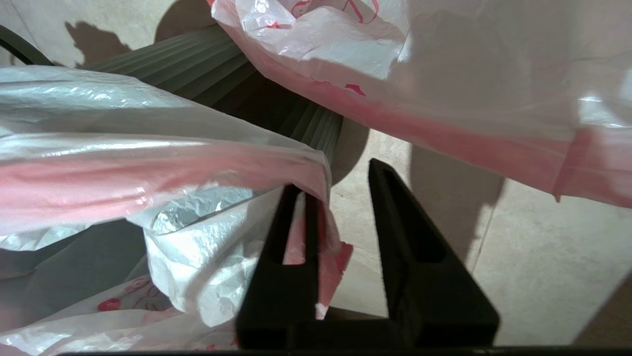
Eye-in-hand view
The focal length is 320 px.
- the spot at (340, 211) depth (from camera): 47 centimeters.
